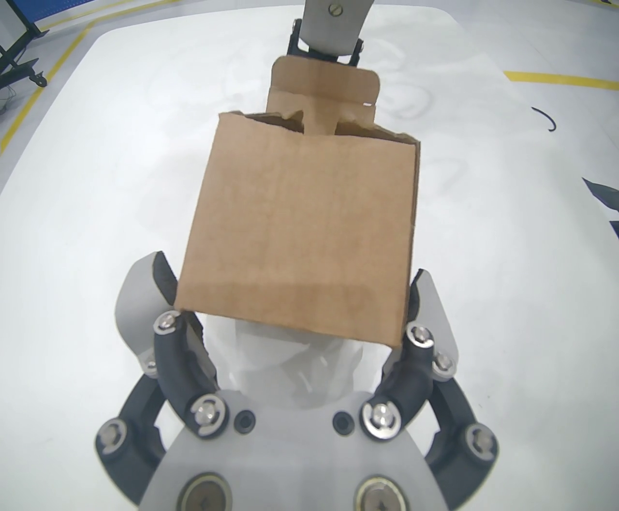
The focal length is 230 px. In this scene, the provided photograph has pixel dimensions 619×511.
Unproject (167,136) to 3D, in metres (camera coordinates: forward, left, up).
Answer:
(0.235, 0.133, 0.128)

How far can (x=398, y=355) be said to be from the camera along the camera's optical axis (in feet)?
0.26

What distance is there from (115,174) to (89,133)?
0.09 meters

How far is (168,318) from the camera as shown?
7.8 cm

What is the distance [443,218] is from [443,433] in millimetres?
162

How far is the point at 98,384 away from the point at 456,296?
246 mm

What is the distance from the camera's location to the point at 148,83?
10.90 inches

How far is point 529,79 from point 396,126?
176.8 centimetres

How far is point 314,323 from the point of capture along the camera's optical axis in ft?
0.26

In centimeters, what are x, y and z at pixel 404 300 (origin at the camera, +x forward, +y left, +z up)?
(8.2, -3.9, -1.5)

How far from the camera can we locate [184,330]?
7.9 cm

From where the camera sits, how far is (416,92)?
25.3 centimetres

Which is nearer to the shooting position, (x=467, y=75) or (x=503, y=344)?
(x=503, y=344)

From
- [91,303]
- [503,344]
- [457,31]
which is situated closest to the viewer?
[503,344]

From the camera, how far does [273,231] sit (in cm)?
8.8

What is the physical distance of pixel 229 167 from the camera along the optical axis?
101mm

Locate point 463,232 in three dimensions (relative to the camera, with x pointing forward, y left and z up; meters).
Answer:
(0.178, -0.132, 0.021)

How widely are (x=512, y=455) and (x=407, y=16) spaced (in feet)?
1.81

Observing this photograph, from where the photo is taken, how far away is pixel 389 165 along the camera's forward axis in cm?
9.7

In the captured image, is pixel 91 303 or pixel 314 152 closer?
pixel 314 152

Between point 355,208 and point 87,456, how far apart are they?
0.674ft

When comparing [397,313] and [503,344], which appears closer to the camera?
[397,313]

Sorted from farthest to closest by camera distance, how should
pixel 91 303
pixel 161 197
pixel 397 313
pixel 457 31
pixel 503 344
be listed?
1. pixel 457 31
2. pixel 161 197
3. pixel 91 303
4. pixel 503 344
5. pixel 397 313
